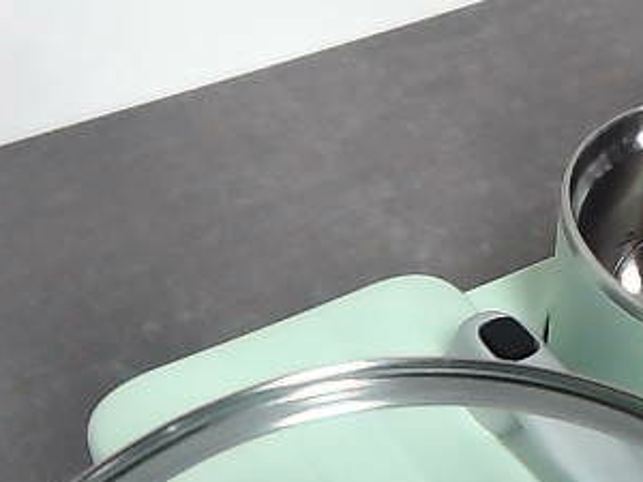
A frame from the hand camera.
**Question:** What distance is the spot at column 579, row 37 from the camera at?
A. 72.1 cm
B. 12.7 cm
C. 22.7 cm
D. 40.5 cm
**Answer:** A

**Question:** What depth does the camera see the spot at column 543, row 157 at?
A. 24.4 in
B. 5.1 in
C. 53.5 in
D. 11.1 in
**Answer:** A

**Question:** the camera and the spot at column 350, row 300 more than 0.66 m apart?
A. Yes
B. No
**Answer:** B

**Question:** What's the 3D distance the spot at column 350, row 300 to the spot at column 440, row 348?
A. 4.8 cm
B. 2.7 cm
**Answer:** A

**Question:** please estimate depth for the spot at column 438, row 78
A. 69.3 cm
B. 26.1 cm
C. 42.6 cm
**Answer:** A

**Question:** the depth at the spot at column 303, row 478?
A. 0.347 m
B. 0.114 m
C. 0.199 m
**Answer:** A

